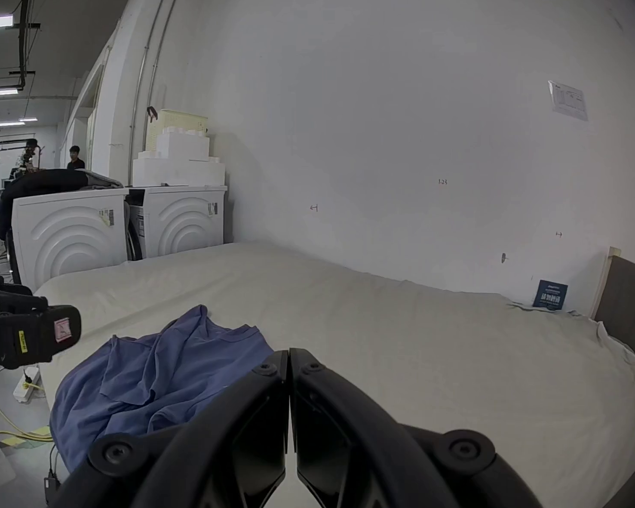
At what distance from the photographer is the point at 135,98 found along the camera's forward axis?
133.1 cm

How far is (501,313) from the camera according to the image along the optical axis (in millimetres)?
738

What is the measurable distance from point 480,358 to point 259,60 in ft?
6.32

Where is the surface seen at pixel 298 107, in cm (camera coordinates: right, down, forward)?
(-9.4, -83.5, 123.3)

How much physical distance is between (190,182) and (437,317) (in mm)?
1381

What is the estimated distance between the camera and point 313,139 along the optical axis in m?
1.23

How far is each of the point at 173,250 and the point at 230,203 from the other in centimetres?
58.4

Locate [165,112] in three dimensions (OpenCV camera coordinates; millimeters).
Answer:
(-909, -865, 1127)

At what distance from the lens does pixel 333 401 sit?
0.07 meters

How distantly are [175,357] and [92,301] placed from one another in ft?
1.39

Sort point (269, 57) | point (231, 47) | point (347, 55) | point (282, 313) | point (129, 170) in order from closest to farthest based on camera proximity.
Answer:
point (282, 313) → point (347, 55) → point (269, 57) → point (231, 47) → point (129, 170)

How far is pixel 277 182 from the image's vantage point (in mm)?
1395

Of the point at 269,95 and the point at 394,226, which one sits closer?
the point at 394,226

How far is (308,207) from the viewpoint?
1.32 meters

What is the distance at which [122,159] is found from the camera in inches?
55.53

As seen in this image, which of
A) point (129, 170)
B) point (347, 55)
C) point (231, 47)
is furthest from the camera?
point (129, 170)

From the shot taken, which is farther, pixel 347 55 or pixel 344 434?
pixel 347 55

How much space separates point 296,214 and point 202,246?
23.88 inches

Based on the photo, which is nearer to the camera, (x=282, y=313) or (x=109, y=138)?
(x=282, y=313)

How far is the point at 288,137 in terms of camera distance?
1301 mm

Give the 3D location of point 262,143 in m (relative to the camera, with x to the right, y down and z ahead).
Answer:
(-0.335, -0.690, 1.397)

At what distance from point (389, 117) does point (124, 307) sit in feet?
4.27

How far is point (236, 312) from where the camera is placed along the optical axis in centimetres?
63.9
